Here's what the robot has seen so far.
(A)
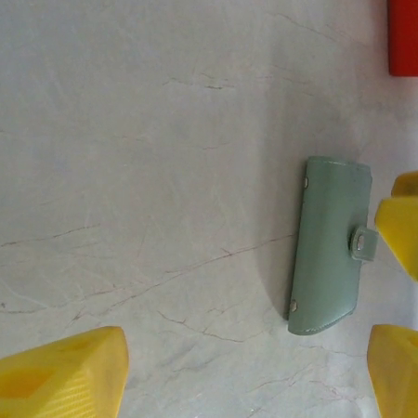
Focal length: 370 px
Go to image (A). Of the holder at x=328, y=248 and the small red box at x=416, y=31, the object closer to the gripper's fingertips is the holder.
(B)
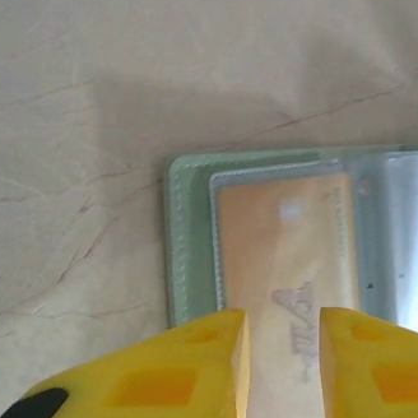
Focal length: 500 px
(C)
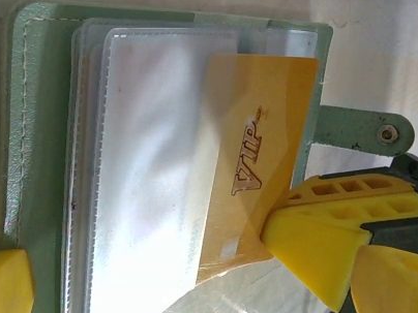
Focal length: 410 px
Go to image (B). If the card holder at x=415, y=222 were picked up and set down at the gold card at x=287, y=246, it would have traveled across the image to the left.
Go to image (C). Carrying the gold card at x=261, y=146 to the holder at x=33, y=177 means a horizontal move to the left in the frame.
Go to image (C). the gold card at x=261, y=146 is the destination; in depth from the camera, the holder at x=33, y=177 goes farther
